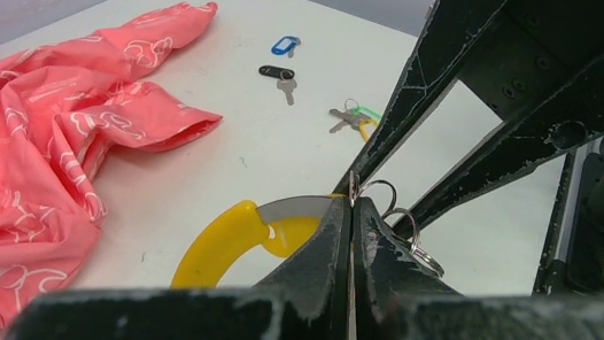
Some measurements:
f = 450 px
To line up with the pink cloth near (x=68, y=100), the gripper must shift left.
